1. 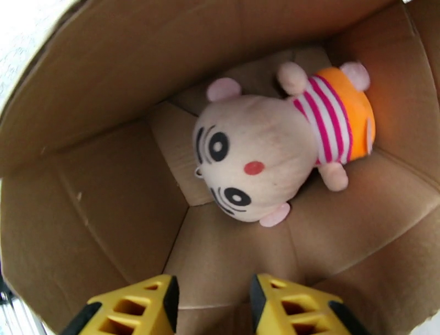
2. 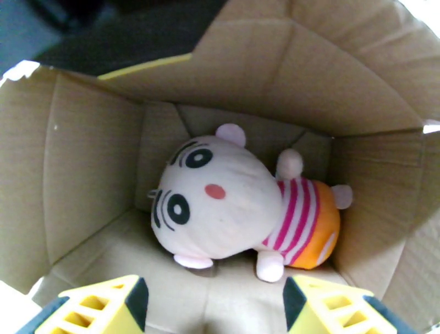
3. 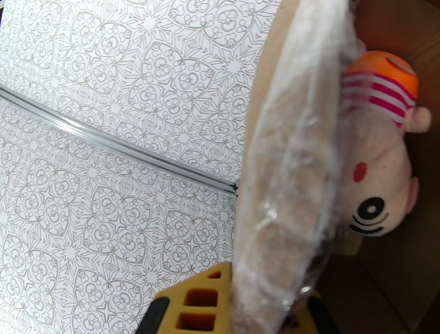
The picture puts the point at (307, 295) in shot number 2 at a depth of 0.066 meters.
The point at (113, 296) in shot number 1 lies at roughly 0.065 meters from the camera.
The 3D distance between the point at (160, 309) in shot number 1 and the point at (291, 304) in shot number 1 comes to 0.046 meters.
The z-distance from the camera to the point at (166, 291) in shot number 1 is 0.073 meters.
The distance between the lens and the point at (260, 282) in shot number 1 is 0.079 meters.
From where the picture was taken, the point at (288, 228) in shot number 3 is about 0.052 meters away.
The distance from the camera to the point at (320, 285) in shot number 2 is 0.072 meters.
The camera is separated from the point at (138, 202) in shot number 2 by 0.256 meters.
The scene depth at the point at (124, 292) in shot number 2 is 0.069 meters.
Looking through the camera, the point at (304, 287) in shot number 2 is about 0.072 meters away.
